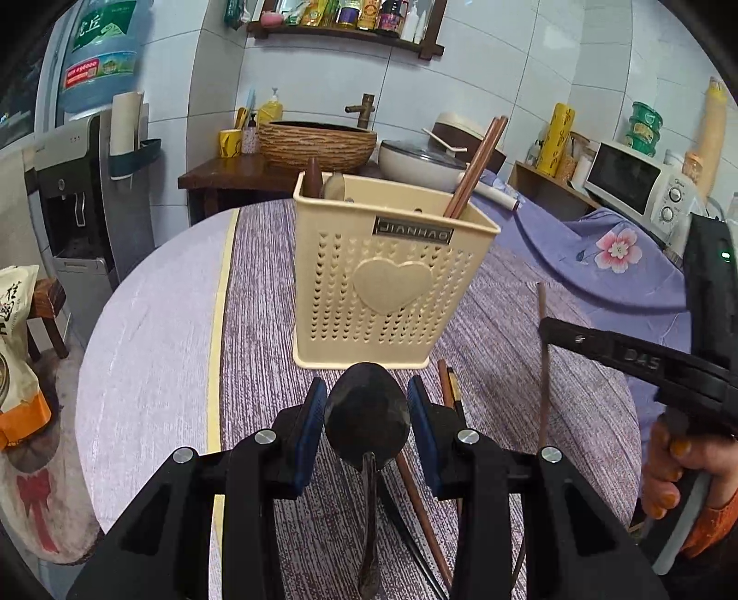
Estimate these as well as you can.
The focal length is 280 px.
lens-to-dark spoon near (367, 413) distance - 105 mm.
lens-to-pixel (325, 264) distance - 179 mm.
lens-to-beige holder near (391, 277) distance - 193 mm.
lens-to-pixel (522, 180) distance - 1124 mm.
lens-to-pixel (204, 113) distance - 643 mm.
lens-to-pixel (512, 160) distance - 1092 mm.
camera depth of pixel (223, 336) - 253 mm.
